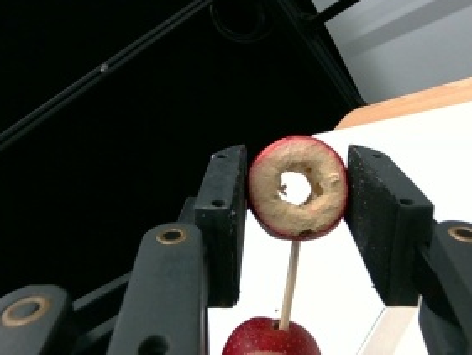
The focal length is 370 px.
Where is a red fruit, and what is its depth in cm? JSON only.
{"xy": [257, 339], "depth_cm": 10.4}
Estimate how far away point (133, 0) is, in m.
1.104
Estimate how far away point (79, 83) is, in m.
1.036
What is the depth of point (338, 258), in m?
0.327
